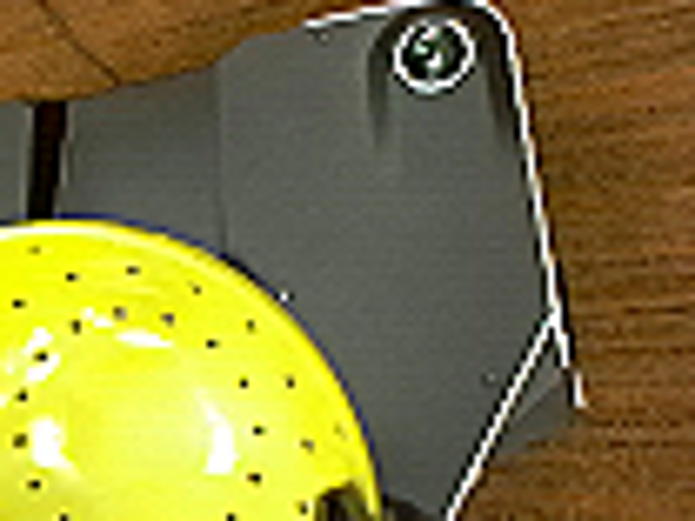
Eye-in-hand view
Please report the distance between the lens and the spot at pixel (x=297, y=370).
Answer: 13.7 centimetres
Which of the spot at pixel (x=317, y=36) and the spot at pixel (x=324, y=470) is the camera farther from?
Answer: the spot at pixel (x=317, y=36)
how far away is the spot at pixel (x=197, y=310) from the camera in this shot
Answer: 13.7 centimetres
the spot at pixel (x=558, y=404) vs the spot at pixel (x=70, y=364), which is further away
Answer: the spot at pixel (x=558, y=404)
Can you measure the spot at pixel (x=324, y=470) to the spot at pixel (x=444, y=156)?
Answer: 33.0 centimetres
